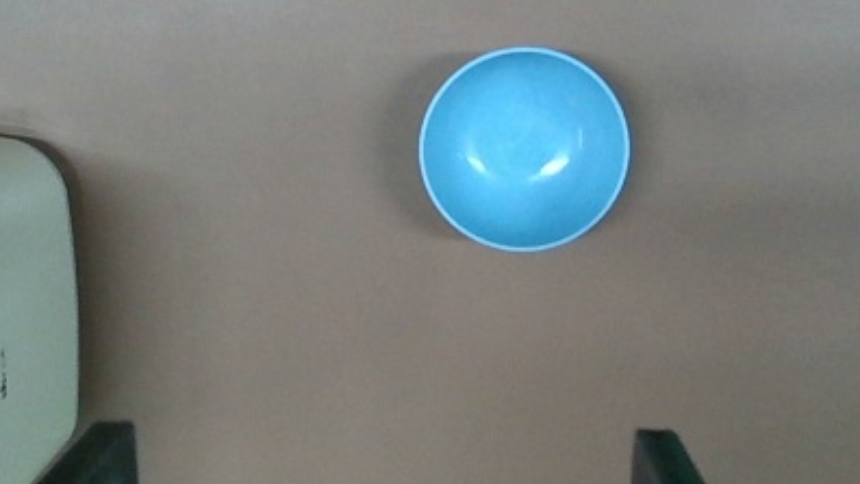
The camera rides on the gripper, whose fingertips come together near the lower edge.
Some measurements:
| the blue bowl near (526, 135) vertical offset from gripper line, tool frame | Up: 0.04 meters |
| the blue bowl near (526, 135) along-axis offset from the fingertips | 0.43 meters |
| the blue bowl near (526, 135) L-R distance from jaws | Right: 0.07 meters |
